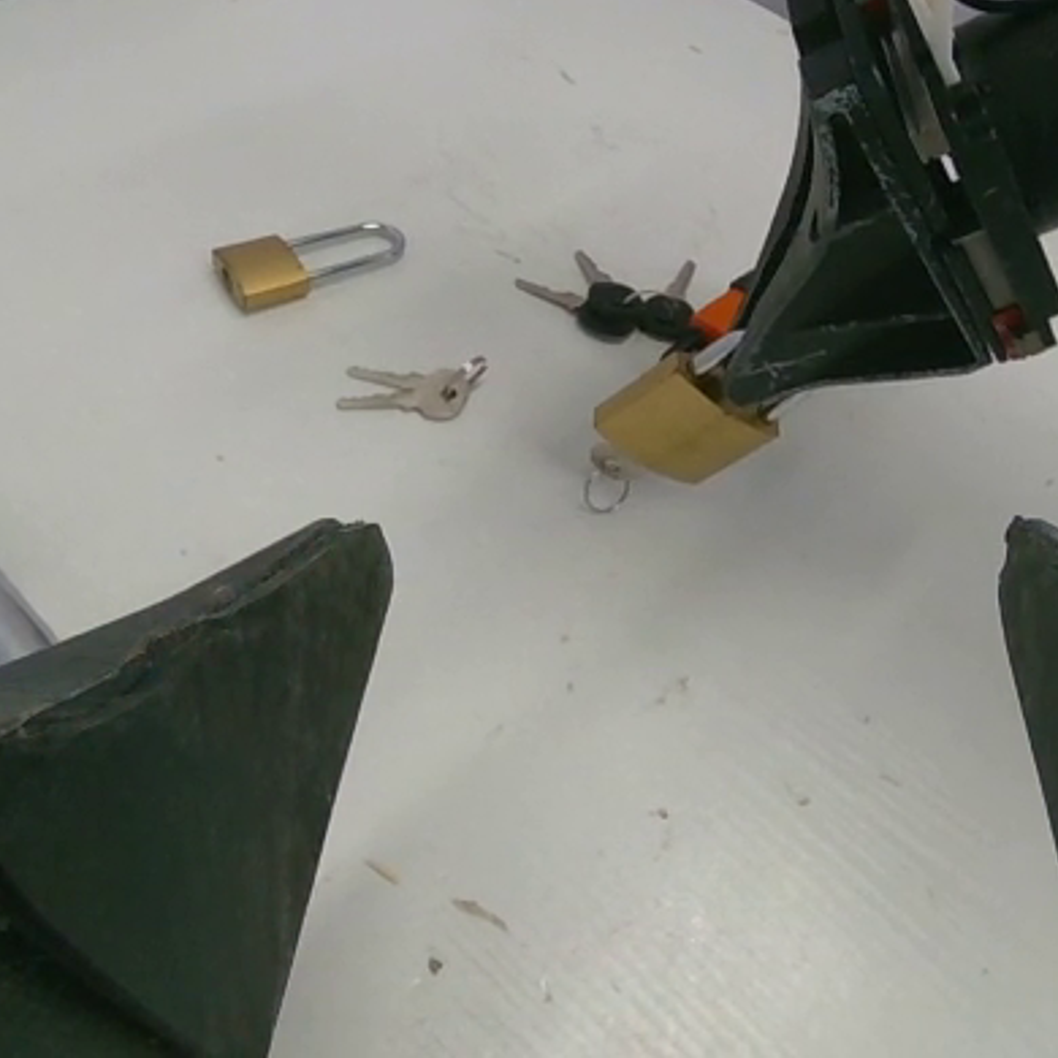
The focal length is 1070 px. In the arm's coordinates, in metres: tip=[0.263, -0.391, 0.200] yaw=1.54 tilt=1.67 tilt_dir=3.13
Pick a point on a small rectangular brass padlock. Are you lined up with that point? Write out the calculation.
Small rectangular brass padlock: at (663, 421)
Spot straight below the gripper: (544, 967)
Offset right in the image ≈ 0.015 m
Offset up in the image ≈ 0.149 m
Image right, in the arm's axes = (cos(yaw), sin(yaw)) = (cos(1.54), sin(1.54)) = (0.031, 1.000)
Image up, in the arm's axes = (-sin(yaw), cos(yaw)) = (-1.000, 0.031)
Move = offset right * image right + offset up * image up = 0.015 * (0.031, 1.000) + 0.149 * (-1.000, 0.031) = (-0.149, 0.020) m
Goal = tip + move = (0.263, -0.391) + (-0.149, 0.020) = (0.114, -0.371) m
Length of the move = sqrt((-0.149)^2 + 0.020^2) = 0.150 m
Lined up (within 0.02 m)? 0.150 >= 0.02, so no
